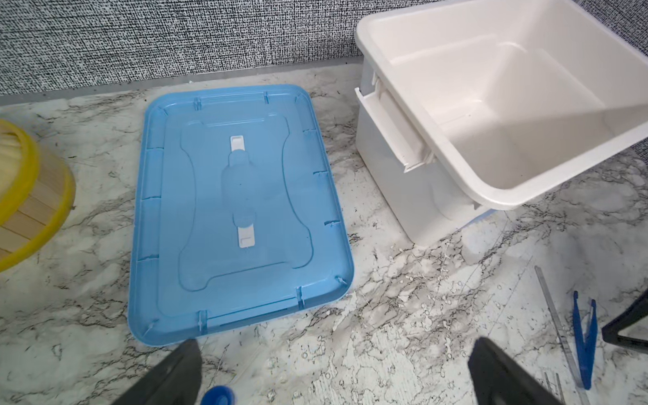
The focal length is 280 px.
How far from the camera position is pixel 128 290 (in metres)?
0.32

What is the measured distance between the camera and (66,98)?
42.9cm

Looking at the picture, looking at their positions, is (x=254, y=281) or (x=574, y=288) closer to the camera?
(x=254, y=281)

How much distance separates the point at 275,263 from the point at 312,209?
83mm

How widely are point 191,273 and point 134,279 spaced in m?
0.06

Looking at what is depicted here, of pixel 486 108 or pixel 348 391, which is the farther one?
pixel 486 108

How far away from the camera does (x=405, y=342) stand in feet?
1.03

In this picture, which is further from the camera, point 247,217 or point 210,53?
point 210,53

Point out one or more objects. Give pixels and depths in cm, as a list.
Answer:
- blue tube cap (217,403): 14.6 cm

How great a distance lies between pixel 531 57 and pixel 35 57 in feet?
2.43

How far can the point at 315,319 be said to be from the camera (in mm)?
317

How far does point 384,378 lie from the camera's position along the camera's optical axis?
0.30 metres

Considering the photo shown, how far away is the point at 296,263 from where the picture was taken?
33.9cm

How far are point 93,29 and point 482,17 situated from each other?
0.55 m

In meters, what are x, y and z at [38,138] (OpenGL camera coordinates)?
(-0.393, 0.083, -0.394)

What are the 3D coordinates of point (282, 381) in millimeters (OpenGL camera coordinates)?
(-43, -173, -289)

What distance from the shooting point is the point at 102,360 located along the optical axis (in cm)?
28.7

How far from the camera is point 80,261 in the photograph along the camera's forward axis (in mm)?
327
